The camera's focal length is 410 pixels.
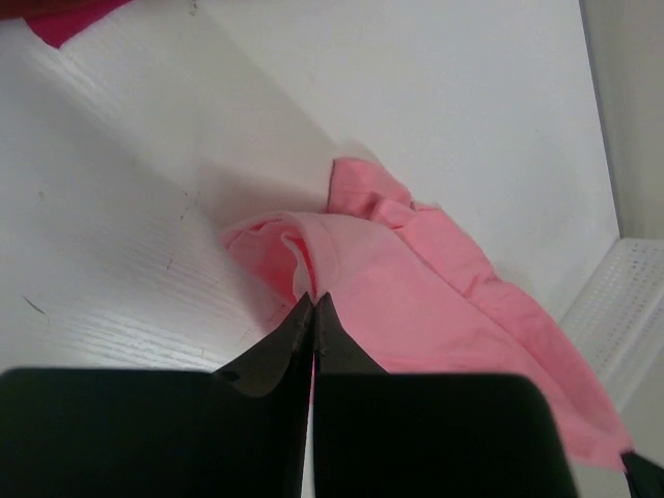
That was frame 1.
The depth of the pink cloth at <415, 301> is 13.6 inches.
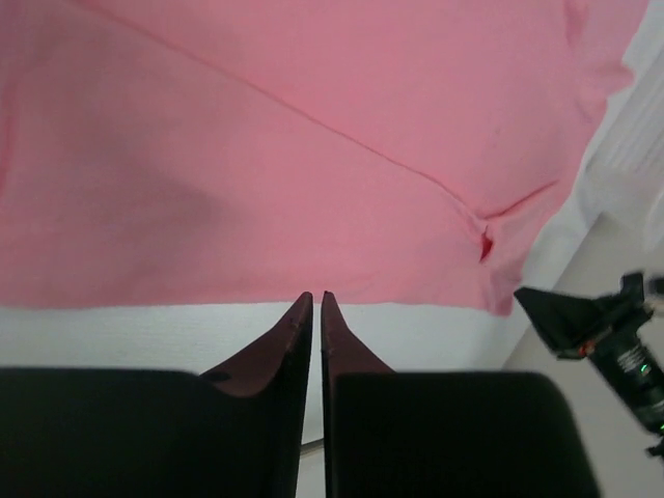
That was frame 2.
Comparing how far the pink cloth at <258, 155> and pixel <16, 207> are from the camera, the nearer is pixel <16, 207>.
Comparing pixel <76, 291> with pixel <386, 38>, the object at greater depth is pixel <386, 38>.
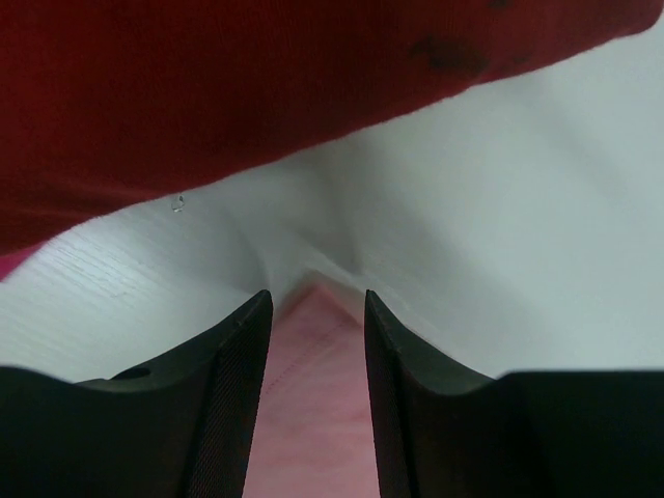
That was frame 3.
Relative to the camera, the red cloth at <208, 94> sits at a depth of 2.9 inches.
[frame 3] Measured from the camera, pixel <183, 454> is 2.5 inches away.
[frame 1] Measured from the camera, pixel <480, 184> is 15.7 inches away.
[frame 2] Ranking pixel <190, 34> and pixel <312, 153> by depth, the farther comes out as pixel <312, 153>.
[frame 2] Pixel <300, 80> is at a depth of 8.6 inches.
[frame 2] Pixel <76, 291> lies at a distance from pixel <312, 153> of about 5.7 inches.
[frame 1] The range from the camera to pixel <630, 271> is 26.0 inches.
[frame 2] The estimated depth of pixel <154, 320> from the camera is 9.0 inches.
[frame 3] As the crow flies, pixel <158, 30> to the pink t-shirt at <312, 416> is 6.2 inches.
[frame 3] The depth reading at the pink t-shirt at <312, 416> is 7.1 inches.
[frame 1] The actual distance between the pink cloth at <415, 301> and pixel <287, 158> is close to 6.5 inches.
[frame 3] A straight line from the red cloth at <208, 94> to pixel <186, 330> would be 4.1 inches long.
